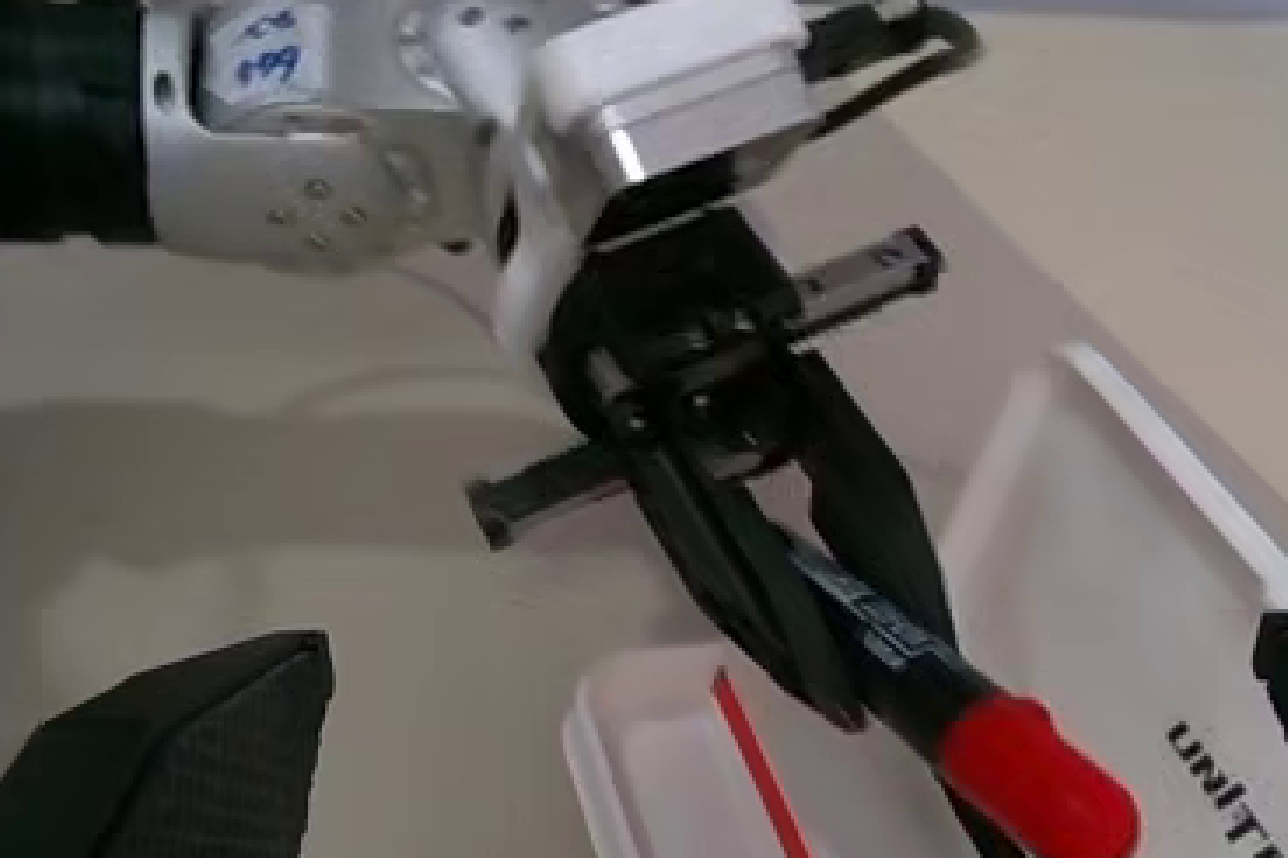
Measured from the camera, the red marker is 23.8 centimeters away.
At full length, the red marker measures close to 7.3 centimeters.
The red marker has a width of 1.8 centimeters.
